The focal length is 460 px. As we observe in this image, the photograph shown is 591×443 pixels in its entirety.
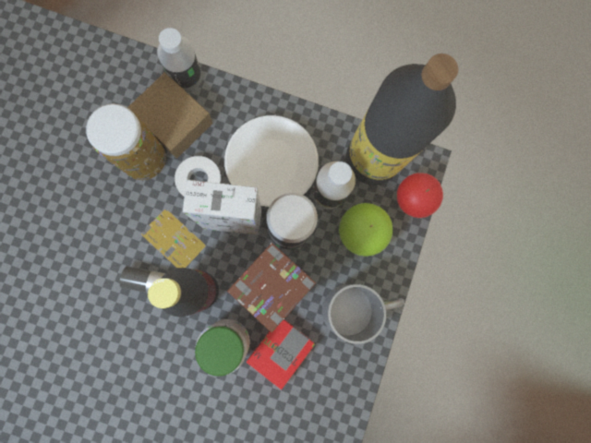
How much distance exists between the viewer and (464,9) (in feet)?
5.528

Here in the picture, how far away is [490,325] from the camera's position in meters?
1.532

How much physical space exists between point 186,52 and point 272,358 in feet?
1.486

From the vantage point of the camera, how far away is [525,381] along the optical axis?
151.2cm

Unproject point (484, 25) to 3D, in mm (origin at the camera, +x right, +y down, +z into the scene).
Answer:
(684, -711, 1680)

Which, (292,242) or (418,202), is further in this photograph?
(418,202)

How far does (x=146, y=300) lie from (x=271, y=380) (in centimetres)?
22.1

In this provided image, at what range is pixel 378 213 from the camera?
0.663 m

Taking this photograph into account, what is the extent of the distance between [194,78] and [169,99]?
54mm

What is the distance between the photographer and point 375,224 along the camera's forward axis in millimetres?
655

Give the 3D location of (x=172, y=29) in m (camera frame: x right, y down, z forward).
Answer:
(-0.168, -0.261, 0.633)

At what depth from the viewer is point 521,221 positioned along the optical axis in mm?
1586

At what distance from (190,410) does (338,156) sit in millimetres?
445

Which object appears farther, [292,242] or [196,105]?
[196,105]

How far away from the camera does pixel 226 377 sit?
68.7cm

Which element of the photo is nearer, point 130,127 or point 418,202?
point 130,127

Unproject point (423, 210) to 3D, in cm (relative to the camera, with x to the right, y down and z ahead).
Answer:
(18.8, -1.6, 68.2)

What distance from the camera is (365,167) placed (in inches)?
26.17

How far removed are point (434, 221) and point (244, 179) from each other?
1.017 meters

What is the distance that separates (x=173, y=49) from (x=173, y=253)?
0.294 meters

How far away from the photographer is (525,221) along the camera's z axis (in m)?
1.586
